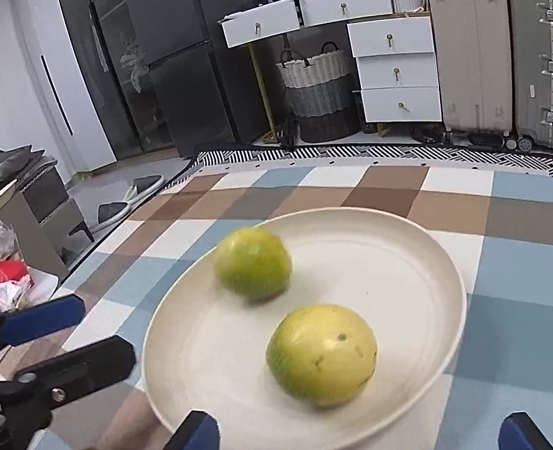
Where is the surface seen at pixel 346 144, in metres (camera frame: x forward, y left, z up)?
(2.108, -0.378, 0.464)

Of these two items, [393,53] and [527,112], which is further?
[393,53]

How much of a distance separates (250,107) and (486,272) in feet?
7.752

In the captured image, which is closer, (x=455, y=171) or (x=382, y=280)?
(x=382, y=280)

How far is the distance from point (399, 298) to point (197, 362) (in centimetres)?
16.3

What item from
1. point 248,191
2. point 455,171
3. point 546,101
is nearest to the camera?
point 455,171

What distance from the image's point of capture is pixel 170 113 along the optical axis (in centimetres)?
260.5

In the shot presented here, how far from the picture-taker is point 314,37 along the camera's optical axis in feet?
6.715

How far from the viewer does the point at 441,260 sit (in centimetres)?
25.5

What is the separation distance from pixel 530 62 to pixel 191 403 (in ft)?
5.950

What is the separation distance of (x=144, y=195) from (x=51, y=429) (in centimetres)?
218.3

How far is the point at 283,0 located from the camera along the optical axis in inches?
71.31

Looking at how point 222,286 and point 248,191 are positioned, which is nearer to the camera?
point 222,286

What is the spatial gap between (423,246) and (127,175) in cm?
315.6

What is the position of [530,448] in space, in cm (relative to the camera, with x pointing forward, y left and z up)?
(6.6, -6.2, -5.3)

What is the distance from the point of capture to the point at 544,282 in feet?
0.777

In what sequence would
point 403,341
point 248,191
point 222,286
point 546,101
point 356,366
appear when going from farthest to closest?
point 546,101, point 248,191, point 222,286, point 403,341, point 356,366

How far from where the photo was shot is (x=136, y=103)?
9.486ft

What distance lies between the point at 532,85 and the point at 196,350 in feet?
5.869

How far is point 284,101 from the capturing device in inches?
94.96

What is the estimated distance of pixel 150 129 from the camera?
117.56 inches

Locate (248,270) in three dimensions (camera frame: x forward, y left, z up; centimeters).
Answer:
(29.2, 2.2, -3.5)

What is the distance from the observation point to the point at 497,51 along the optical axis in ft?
4.627
